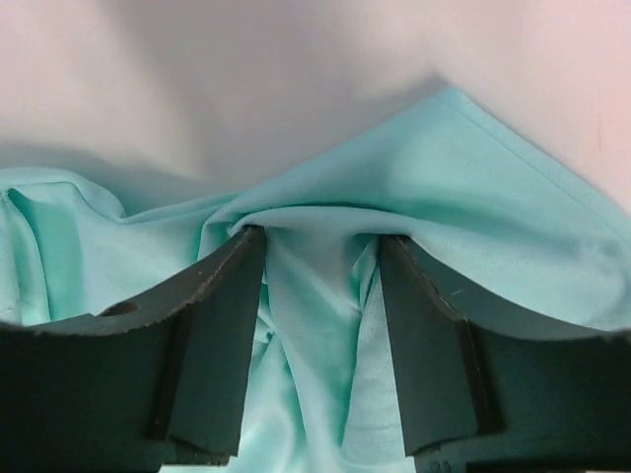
The camera depth at the spot at pixel 29,216 is 14.5 centimeters.
Seen from the camera, the spot at pixel 361,253 lies at a depth of 14.3 centimeters.
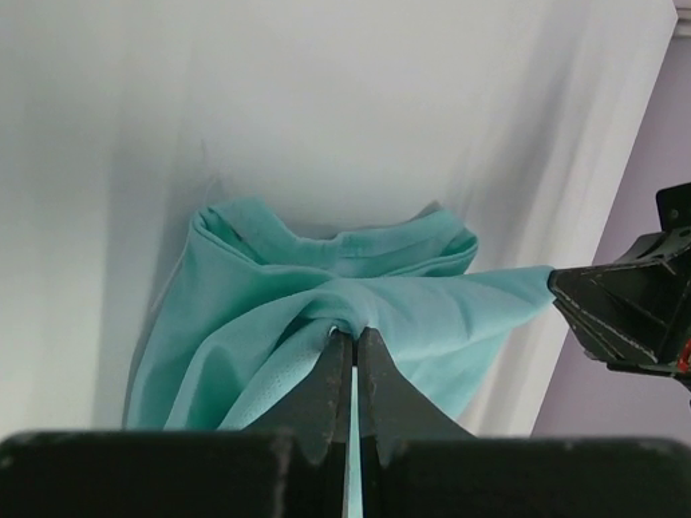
The camera depth at the spot at pixel 22,344 is 15.2 centimeters.
Seen from the camera, the spot at pixel 11,422 lies at a depth of 15.7 centimeters.
